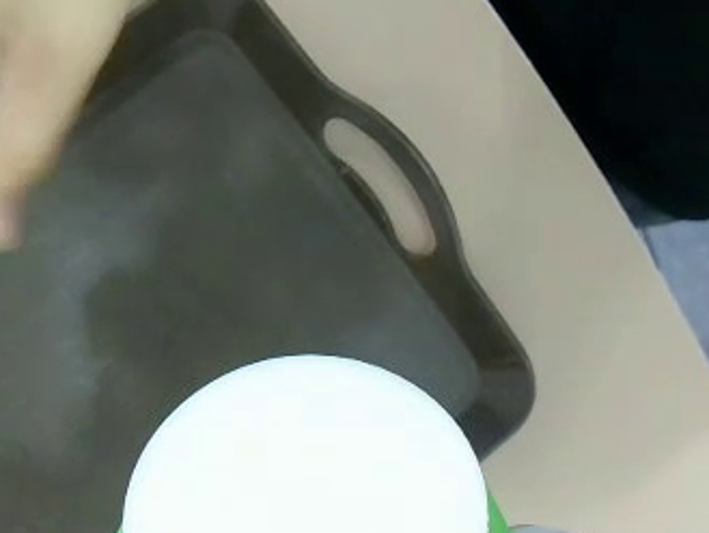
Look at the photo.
Operator: distance camera pixel (539, 206)
[A] 70.2 in
[B] 143.9 in
[C] 34.3 in
[D] 16.7 in
Robot: [D]
Operator: distance from pixel (345, 415) to pixel (468, 180)?
[A] 29.1 in
[B] 44.8 in
[C] 18.9 in
[D] 12.3 in
Robot: [D]
Operator: How far is pixel (7, 506) away from pixel (679, 383)?
[A] 4.4 in
[B] 8.2 in
[C] 15.5 in
Robot: [C]
Operator: Depth to pixel (423, 11), please.
[A] 31.7 in
[B] 16.0 in
Robot: [B]
Operator: Find the depth of pixel (468, 180).
[A] 71.3 in
[B] 16.4 in
[C] 26.7 in
[D] 43.6 in
Robot: [B]
Operator: How far would I have to move to get from pixel (539, 206) to pixel (442, 249) in a straight line?
[A] 4.8 in
[B] 3.1 in
[C] 7.5 in
Robot: [B]
